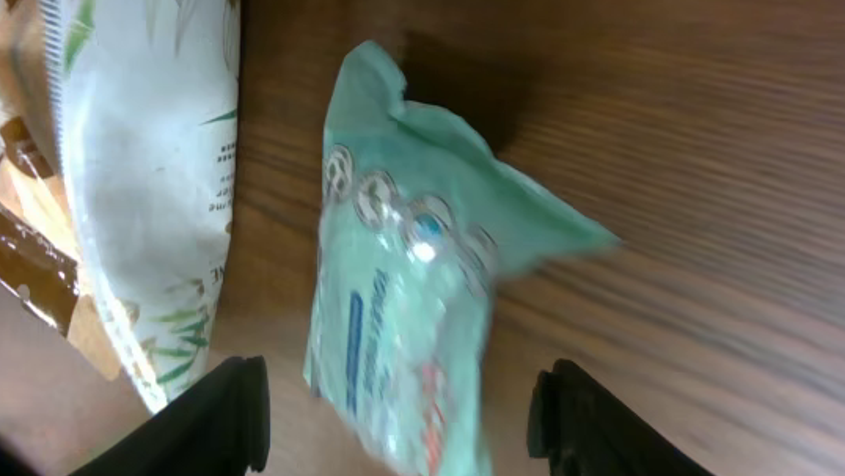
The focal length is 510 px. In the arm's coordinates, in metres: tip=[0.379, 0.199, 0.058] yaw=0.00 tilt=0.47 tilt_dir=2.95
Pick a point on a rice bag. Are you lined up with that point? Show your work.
Rice bag: pixel (440, 223)
Spot straight below the gripper: (493, 254)
Error right in the picture: about -0.001 m
Error up in the picture: about 0.025 m
Picture right, in the arm's axes = (cos(yaw), sin(yaw)) = (cos(0.00), sin(0.00)) = (1.000, 0.000)
Picture up, in the arm's axes = (-sin(yaw), cos(yaw)) = (0.000, 1.000)
Move = error right * picture right + error up * picture up = -0.001 * (1.000, 0.000) + 0.025 * (0.000, 1.000) = (-0.001, 0.025) m
Goal = tip + move = (0.379, 0.199) + (-0.001, 0.025) = (0.378, 0.224) m
Distance to move = sqrt((-0.001)^2 + 0.025^2) = 0.025 m
Lined up (within 0.02 m)? 0.025 >= 0.02, so no
